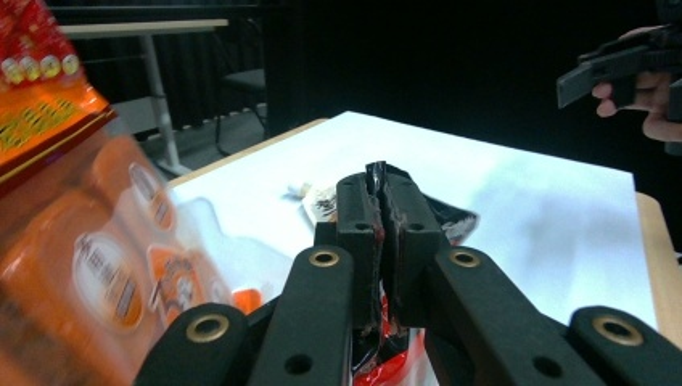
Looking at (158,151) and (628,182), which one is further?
(158,151)

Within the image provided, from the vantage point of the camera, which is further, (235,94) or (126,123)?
(235,94)

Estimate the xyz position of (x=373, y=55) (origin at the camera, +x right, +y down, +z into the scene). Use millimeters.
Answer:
(131, -527, 1333)

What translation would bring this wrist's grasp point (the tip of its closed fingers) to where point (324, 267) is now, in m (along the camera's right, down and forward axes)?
(-0.014, 0.008, -0.043)

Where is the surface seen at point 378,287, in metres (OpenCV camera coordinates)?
(0.010, 0.023, 0.086)

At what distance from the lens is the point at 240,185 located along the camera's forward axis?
45.1 cm

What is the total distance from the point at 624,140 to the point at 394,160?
83.3 cm

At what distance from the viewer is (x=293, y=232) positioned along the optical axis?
1.210ft

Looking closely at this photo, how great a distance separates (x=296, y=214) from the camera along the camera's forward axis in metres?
0.398

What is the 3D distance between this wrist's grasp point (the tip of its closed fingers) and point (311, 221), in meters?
0.278

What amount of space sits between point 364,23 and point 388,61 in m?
0.176

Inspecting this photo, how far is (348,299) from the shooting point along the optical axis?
0.200 ft

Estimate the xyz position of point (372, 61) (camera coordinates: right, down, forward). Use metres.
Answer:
(0.126, -0.507, 1.346)

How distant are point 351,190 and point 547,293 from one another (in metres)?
0.284

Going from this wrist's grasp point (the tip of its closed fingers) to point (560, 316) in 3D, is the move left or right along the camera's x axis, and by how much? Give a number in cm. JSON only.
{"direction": "right", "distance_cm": 16.9}

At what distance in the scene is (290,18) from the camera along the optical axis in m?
1.432

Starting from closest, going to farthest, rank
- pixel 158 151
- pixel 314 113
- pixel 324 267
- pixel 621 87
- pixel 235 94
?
pixel 324 267 → pixel 621 87 → pixel 314 113 → pixel 158 151 → pixel 235 94

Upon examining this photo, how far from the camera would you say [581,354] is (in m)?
0.054

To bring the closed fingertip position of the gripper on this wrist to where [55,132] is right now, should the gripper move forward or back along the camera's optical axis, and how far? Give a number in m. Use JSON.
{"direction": "forward", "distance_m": 0.021}

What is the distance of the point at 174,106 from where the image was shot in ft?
7.275

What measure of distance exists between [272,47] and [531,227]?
136.8 centimetres

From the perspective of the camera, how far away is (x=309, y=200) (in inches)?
16.00

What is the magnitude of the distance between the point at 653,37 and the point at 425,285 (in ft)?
1.165

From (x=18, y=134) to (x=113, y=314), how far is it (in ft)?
0.226

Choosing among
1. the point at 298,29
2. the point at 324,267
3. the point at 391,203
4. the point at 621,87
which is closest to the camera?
the point at 324,267

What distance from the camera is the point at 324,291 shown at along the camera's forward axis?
0.063 meters

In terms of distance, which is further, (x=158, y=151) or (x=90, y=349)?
(x=158, y=151)
